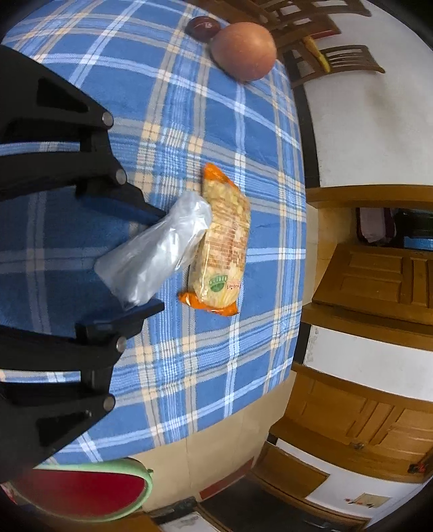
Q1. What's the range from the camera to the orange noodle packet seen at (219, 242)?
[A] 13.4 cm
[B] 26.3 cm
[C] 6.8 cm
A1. [A]

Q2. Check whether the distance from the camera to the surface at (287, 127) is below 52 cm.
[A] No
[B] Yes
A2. [B]

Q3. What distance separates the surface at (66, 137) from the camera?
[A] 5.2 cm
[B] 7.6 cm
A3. [A]

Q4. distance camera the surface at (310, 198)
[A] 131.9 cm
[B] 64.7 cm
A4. [A]

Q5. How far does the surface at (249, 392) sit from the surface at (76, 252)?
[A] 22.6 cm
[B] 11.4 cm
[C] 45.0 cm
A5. [A]

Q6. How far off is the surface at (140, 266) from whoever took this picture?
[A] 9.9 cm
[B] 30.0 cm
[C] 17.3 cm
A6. [A]

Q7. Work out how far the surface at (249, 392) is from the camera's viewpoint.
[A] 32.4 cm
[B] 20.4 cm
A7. [B]

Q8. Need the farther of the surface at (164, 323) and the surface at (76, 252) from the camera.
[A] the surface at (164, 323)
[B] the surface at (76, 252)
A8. [A]

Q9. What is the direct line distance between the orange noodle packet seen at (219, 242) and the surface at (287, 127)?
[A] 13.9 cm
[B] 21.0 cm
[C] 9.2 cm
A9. [B]

